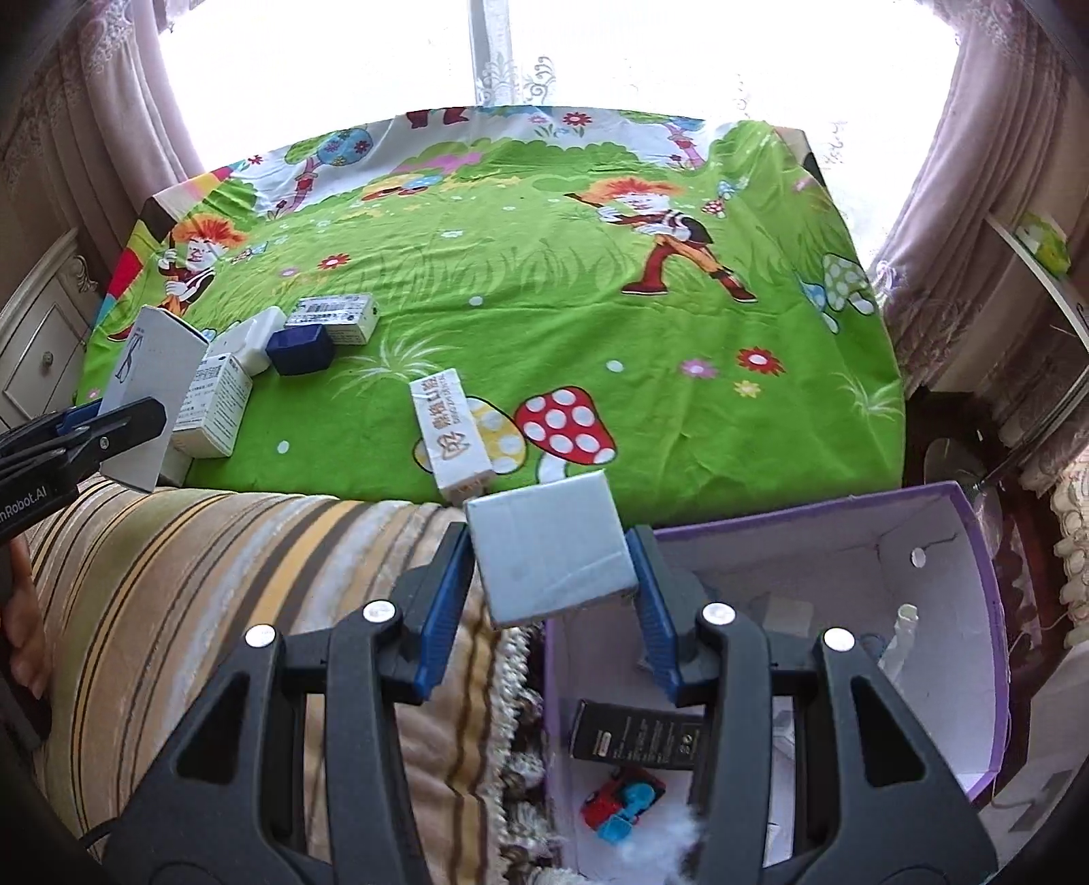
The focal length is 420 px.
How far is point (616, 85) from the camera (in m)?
0.527
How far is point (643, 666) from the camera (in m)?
0.238
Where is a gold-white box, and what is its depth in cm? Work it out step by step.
Pixel: (454, 435)
Endpoints: (424, 446), (476, 427)
Size in pixels = √((476 - 424)² + (446 - 427)²) = 55 px
Real size ≈ 3.1 cm
Distance from the camera = focal length × real size / size in pixels = 420 × 3.1 / 55 = 23.7 cm
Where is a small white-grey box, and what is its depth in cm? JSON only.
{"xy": [550, 549], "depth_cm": 10.4}
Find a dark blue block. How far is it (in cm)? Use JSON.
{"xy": [299, 348], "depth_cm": 26.1}
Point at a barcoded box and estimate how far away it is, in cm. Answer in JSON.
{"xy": [333, 317], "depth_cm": 27.5}
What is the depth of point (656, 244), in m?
0.357
